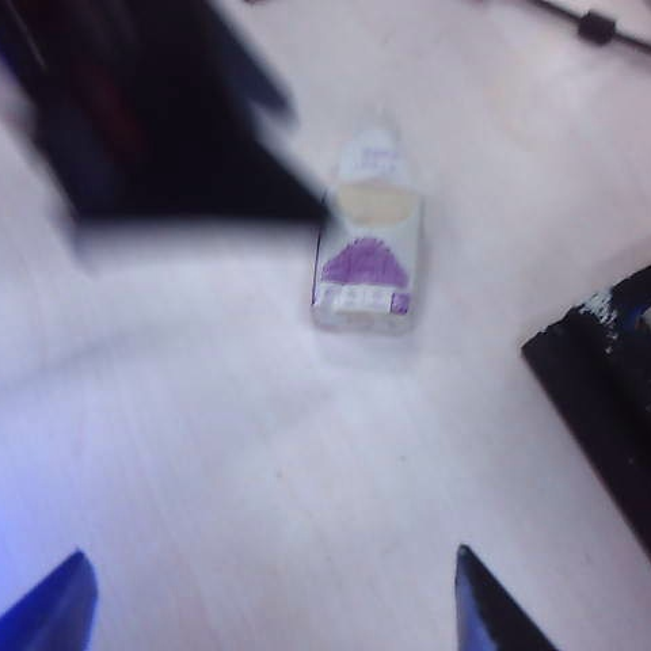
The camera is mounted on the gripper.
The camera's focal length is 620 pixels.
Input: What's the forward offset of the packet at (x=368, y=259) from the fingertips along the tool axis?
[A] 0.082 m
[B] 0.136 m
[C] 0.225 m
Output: [C]
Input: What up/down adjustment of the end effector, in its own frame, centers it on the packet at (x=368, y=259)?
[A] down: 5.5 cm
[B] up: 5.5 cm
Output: [A]
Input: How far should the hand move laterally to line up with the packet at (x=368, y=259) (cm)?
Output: Right: 1.9 cm.
